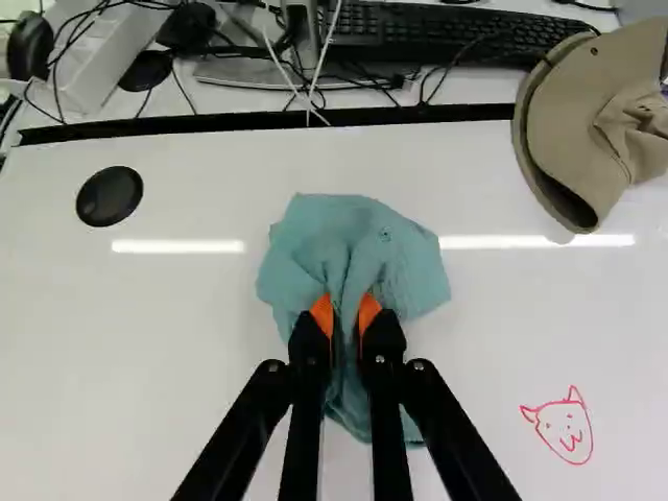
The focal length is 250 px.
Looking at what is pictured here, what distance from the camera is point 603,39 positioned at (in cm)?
33.5

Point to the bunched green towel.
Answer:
(402,261)

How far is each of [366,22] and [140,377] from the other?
539 millimetres

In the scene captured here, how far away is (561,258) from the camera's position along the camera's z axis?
295 mm

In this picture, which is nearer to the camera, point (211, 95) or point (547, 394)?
point (547, 394)

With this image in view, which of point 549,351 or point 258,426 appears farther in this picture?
point 549,351

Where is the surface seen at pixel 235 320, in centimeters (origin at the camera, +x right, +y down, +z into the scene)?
(-11.9, 6.7, 27.2)

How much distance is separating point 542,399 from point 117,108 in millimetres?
652

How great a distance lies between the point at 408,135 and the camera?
0.35 meters

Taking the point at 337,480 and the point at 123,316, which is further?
the point at 123,316

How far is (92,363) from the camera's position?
25.7 cm

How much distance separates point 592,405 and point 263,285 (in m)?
0.36

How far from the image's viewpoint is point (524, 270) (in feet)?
0.95

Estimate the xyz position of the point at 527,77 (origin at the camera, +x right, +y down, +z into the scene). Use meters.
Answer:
(0.268, -0.265, 0.356)

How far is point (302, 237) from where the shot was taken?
0.25 m

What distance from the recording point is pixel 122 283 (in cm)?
28.2

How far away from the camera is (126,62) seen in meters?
0.36

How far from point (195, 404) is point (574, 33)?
71.1 centimetres
